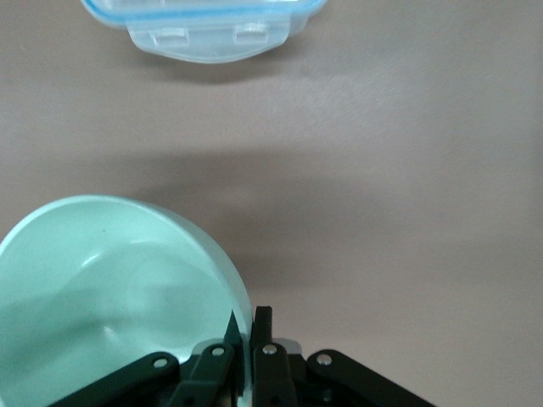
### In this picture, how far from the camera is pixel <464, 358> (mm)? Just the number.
267

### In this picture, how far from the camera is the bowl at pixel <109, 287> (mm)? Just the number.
194

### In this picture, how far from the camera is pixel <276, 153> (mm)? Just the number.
239

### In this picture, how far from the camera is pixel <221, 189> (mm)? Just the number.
246

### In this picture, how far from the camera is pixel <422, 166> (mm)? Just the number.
240

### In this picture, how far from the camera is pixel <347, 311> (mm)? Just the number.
264

